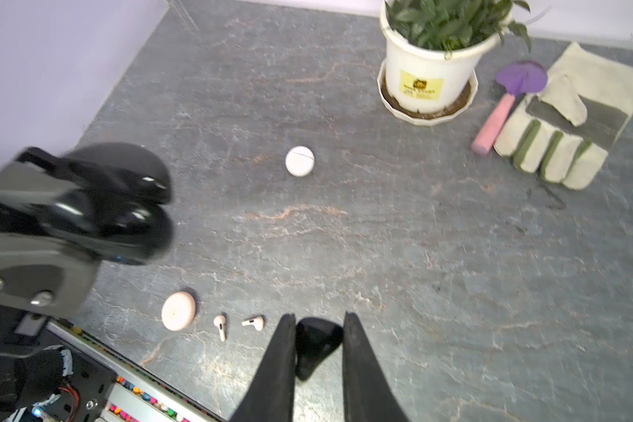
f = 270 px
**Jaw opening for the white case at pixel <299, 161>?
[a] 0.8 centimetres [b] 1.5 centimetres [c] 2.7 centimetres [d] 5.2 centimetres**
d

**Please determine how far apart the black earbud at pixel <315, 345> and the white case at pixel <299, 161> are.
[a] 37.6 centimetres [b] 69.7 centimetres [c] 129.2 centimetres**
a

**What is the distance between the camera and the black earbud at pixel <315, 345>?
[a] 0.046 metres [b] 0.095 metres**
b

